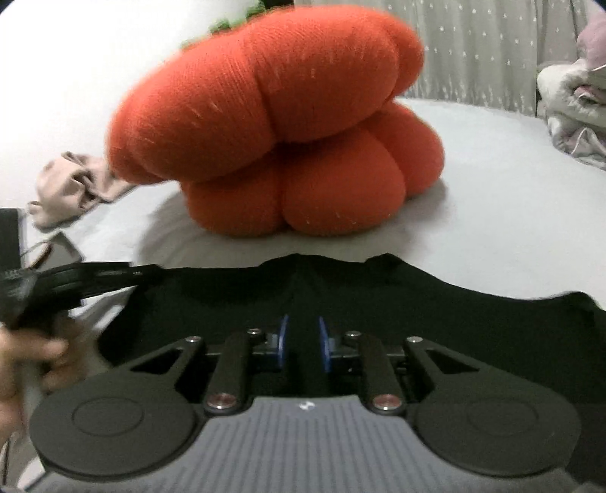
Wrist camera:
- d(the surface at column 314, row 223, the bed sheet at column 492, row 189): 0.267 m
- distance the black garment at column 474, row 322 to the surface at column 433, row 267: 0.071 m
